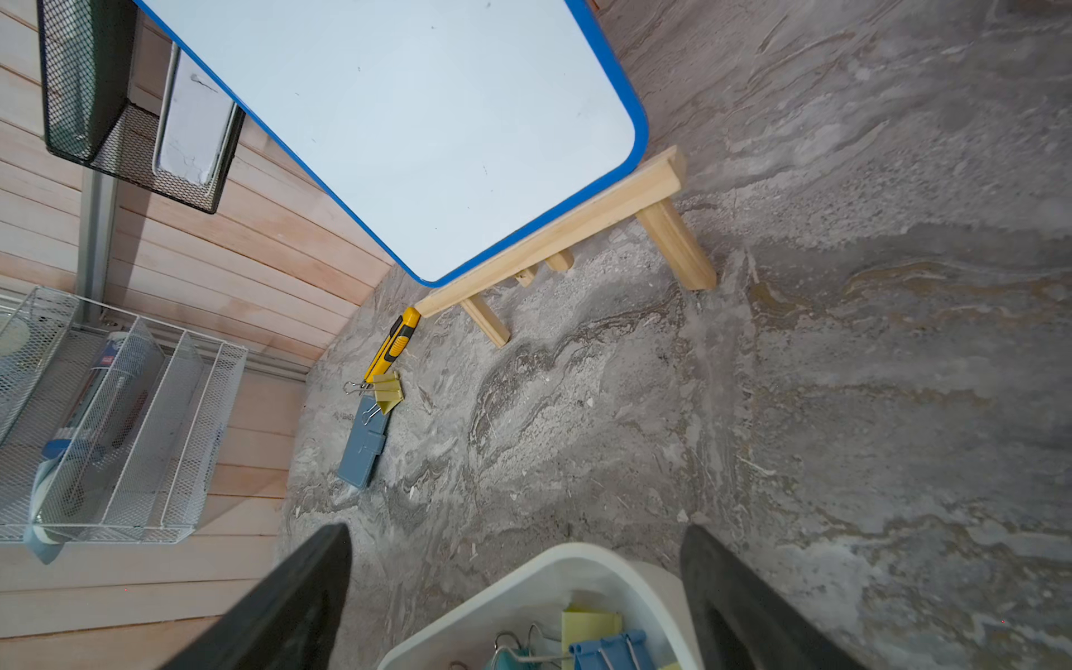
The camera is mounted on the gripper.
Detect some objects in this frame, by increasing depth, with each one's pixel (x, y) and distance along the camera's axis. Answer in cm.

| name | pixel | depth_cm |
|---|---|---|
| white plastic bin | [649, 598] | 14.3 |
| whiteboard with blue frame | [451, 132] | 21.2 |
| yellow utility knife | [400, 333] | 51.8 |

